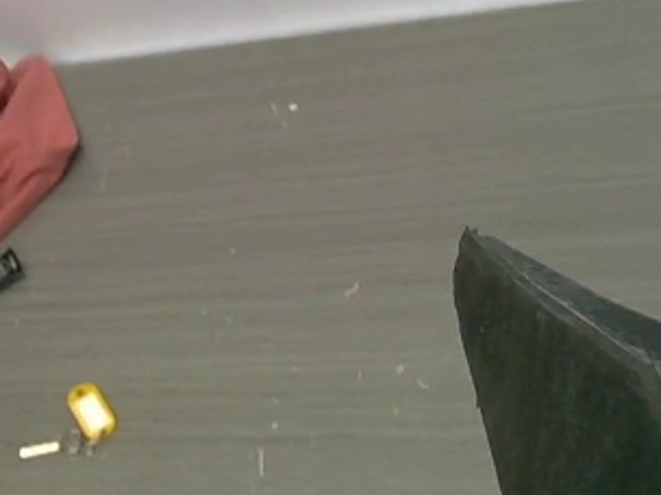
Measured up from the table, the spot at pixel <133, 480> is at 0.0 cm.
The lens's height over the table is 48.0 cm.
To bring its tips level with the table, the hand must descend 37.0 cm.
